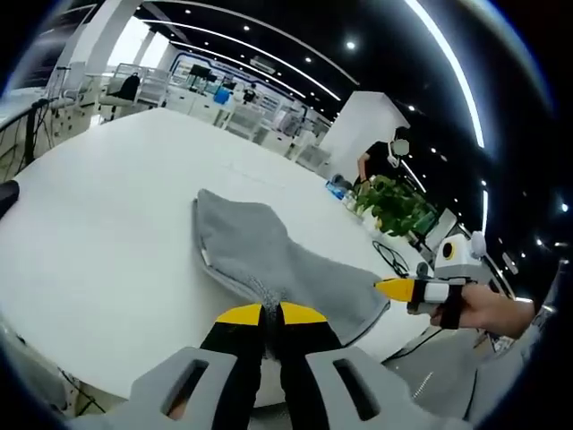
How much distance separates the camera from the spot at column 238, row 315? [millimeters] ~87 mm
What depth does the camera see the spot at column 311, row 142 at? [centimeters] ~298.1 cm
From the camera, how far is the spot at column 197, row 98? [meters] ~2.169 m
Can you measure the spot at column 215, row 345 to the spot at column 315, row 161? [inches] ~128.6 in
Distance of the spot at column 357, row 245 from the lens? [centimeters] ~61.4 cm
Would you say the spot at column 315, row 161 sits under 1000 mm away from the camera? no
